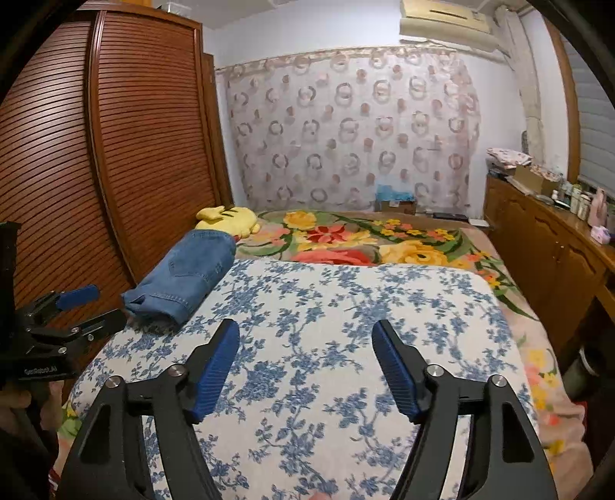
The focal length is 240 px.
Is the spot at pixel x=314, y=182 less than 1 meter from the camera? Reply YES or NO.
NO.

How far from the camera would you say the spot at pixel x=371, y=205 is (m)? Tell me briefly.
The z-distance from the camera to the spot at pixel x=371, y=205 is 2.0 meters.

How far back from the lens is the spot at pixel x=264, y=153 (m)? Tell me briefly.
Along the camera's viewing axis, the spot at pixel x=264, y=153 is 2.0 meters out.

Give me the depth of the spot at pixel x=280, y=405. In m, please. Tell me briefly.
Along the camera's viewing axis, the spot at pixel x=280, y=405 is 0.2 meters out.

